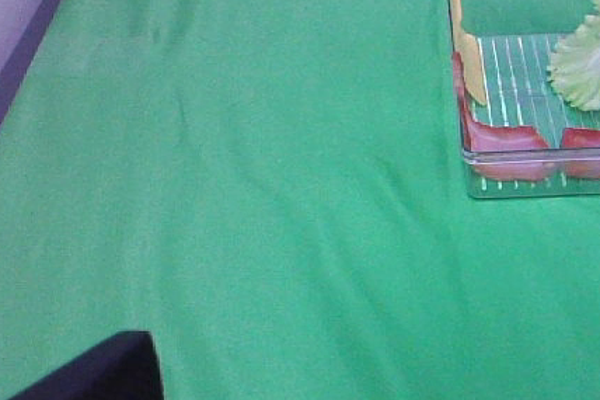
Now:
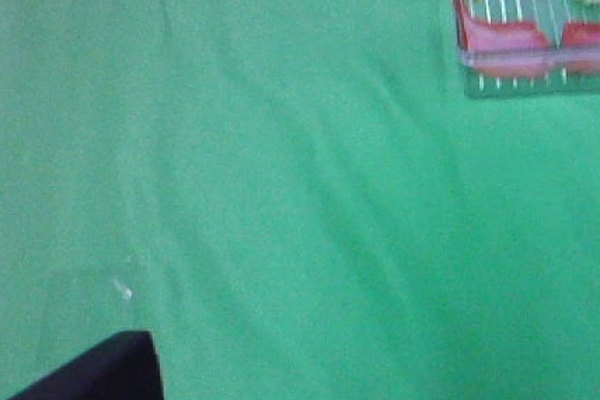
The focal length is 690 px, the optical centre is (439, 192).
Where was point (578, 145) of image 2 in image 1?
[578, 247]
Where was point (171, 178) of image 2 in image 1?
[175, 275]
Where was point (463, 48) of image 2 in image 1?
[466, 149]
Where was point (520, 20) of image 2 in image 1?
[521, 125]
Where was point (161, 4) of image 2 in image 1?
[178, 107]
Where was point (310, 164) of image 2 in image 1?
[313, 262]
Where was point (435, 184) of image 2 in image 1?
[436, 284]
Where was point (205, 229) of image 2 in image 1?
[205, 326]
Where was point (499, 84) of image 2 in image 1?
[501, 186]
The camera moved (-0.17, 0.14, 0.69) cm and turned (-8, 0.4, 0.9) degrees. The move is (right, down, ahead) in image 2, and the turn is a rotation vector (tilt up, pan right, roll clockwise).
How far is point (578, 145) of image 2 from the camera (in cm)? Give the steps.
Same point in image 1: (578, 247)
Lens distortion: small
With the camera's turn undone = (578, 247) rotated by (8, -0.4, -0.9) degrees = (573, 148)
Disparity in x = 573 - 578 = -5 px, too small to triangulate
Depth: about 43.2 cm
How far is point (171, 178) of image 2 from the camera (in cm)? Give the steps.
Same point in image 1: (175, 275)
Lens distortion: small
With the camera's turn undone = (175, 275) rotated by (8, -0.4, -0.9) degrees = (172, 183)
Disparity in y = 183 - 178 = 5 px, too small to triangulate
Depth: about 42.2 cm
